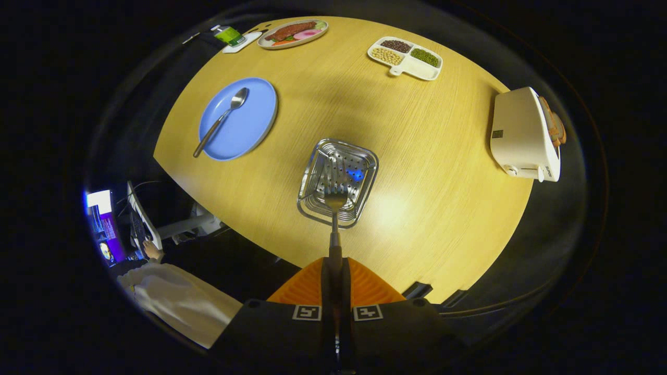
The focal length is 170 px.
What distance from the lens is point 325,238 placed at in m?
0.304

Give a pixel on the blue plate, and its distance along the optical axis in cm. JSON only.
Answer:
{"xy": [255, 112], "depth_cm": 27.8}

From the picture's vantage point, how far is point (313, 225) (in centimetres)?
30.3

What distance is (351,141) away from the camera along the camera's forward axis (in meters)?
0.275

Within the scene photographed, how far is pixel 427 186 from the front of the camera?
271mm

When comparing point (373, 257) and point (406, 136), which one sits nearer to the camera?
point (406, 136)

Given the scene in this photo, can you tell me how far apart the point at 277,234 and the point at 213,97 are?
443mm

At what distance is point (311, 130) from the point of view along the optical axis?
28.0 centimetres

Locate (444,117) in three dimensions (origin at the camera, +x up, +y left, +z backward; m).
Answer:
(0.168, -0.203, -0.247)

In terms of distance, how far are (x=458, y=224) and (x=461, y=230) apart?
0.061 ft

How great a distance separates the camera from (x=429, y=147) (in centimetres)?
26.1

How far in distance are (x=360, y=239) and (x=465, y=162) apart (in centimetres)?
26.4

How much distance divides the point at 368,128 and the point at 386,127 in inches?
1.27

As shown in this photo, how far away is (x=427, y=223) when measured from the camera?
11.01 inches

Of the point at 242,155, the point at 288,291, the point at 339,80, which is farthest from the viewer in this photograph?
the point at 242,155

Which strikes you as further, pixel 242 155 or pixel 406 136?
pixel 242 155

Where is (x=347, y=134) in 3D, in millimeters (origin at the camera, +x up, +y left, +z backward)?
(117, -17, -274)

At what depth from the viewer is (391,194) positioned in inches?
11.03
